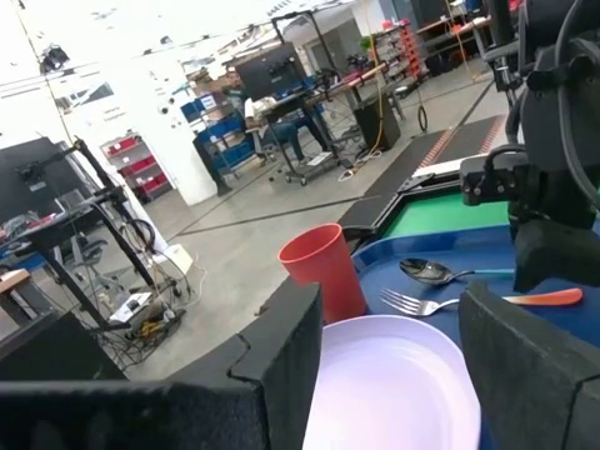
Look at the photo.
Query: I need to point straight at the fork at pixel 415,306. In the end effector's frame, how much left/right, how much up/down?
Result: right by 6.2cm; down by 19.4cm
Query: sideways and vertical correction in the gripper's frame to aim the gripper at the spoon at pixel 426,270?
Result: right by 8.1cm; down by 17.0cm
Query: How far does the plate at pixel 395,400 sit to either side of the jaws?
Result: right by 2.7cm
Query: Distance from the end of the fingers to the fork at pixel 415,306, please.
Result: 38.1cm
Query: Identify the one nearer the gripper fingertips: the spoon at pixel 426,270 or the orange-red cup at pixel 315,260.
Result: the orange-red cup
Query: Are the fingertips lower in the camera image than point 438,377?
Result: no
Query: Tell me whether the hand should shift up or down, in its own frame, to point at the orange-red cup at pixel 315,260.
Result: down
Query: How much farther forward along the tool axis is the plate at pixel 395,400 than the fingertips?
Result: 19.3cm
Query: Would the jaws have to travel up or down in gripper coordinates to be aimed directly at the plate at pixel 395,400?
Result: down
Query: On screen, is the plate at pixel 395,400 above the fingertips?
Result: no
